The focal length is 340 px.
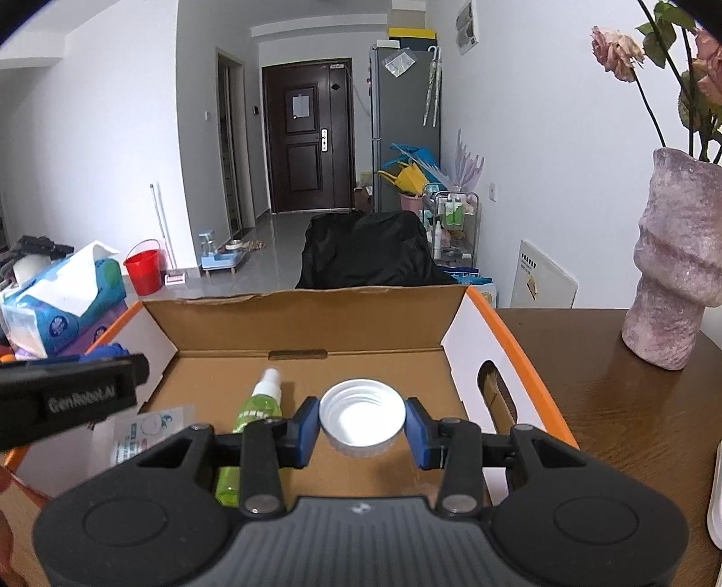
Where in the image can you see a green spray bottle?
[253,416]

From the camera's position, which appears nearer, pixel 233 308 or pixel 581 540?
pixel 581 540

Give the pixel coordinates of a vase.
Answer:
(673, 271)

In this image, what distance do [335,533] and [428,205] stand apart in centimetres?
193.9

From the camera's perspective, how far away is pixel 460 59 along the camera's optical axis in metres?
1.60

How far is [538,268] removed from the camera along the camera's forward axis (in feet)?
3.58

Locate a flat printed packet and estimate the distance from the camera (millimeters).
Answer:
[140, 431], 180 millimeters

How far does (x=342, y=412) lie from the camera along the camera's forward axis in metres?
0.13

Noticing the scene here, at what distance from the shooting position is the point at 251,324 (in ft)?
1.02

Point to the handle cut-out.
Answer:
(492, 389)

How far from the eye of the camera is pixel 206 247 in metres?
2.51

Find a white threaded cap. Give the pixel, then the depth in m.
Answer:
[361, 418], 0.129 m

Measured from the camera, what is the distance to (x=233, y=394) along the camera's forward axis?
28.0 cm

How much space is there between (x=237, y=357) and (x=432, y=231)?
163.2 cm

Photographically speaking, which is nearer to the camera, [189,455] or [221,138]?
[189,455]

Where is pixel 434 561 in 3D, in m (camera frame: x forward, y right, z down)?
(0.042, 0.011, 0.036)

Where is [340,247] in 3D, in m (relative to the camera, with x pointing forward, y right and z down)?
(1.326, -0.090, -0.315)

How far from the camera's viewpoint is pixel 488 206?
5.191 ft

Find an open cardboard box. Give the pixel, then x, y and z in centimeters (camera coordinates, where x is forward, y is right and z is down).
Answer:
(312, 325), at (31.1, -4.7, 0.0)

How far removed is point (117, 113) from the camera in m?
1.72

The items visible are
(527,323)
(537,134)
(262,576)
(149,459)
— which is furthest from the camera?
(537,134)

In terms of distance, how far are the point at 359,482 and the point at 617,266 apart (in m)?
0.84

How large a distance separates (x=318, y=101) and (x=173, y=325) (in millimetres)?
4476
